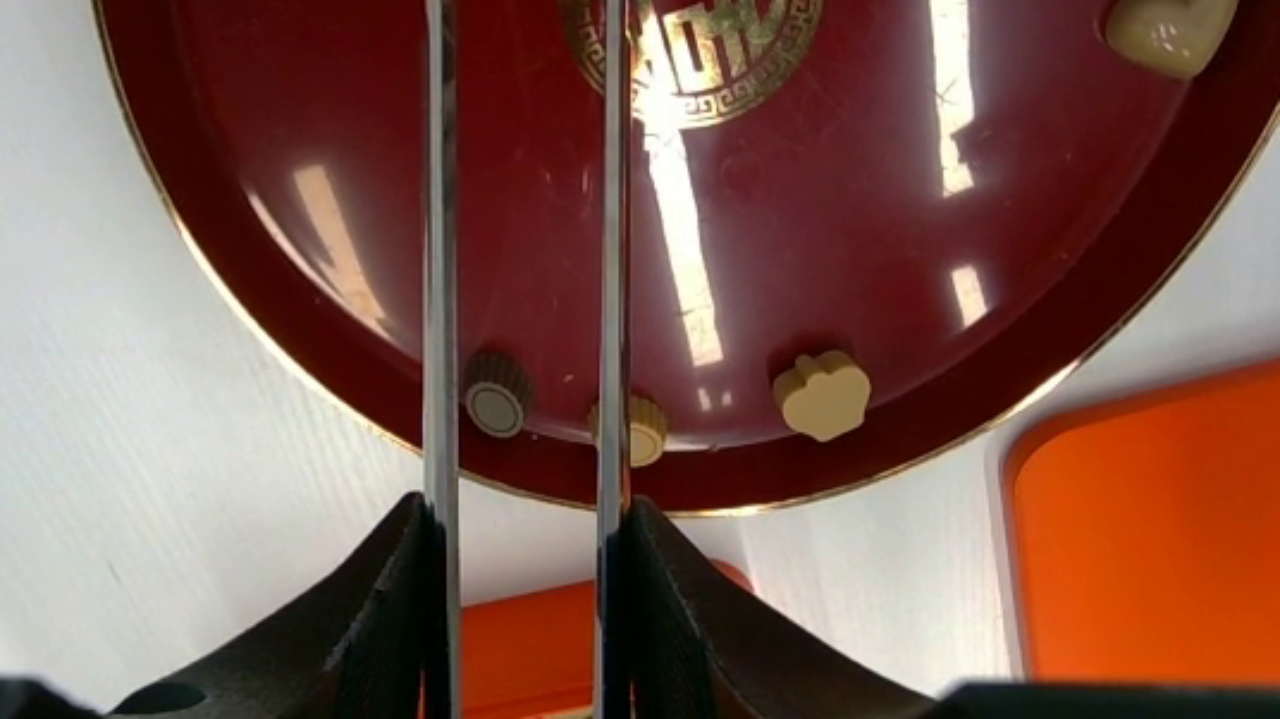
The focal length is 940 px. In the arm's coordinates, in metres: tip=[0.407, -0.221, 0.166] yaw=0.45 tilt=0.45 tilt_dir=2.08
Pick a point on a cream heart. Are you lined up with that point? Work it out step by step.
Cream heart: at (1168, 25)
Going straight down, the gripper lands at: (544, 260)
Error right in the picture ≈ 0.161 m
Error up in the picture ≈ 0.068 m
Picture right, in the arm's axes = (cos(yaw), sin(yaw)) = (cos(0.45), sin(0.45)) = (0.900, 0.435)
Picture up, in the arm's axes = (-sin(yaw), cos(yaw)) = (-0.435, 0.900)
Move = error right * picture right + error up * picture up = 0.161 * (0.900, 0.435) + 0.068 * (-0.435, 0.900) = (0.115, 0.131) m
New position = tip + move = (0.407, -0.221) + (0.115, 0.131) = (0.522, -0.090) m
Distance to move = sqrt(0.115^2 + 0.131^2) = 0.174 m
Lined up (within 0.02 m)? 0.174 >= 0.02, so no
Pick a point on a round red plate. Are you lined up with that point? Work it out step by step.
Round red plate: at (908, 168)
Going straight down, the gripper lands at: (544, 260)
Error right in the picture ≈ 0.104 m
Error up in the picture ≈ 0.029 m
Picture right, in the arm's axes = (cos(yaw), sin(yaw)) = (cos(0.45), sin(0.45)) = (0.900, 0.435)
Picture up, in the arm's axes = (-sin(yaw), cos(yaw)) = (-0.435, 0.900)
Move = error right * picture right + error up * picture up = 0.104 * (0.900, 0.435) + 0.029 * (-0.435, 0.900) = (0.081, 0.071) m
New position = tip + move = (0.407, -0.221) + (0.081, 0.071) = (0.488, -0.150) m
Distance to move = sqrt(0.081^2 + 0.071^2) = 0.108 m
Lined up (within 0.02 m)? 0.108 >= 0.02, so no
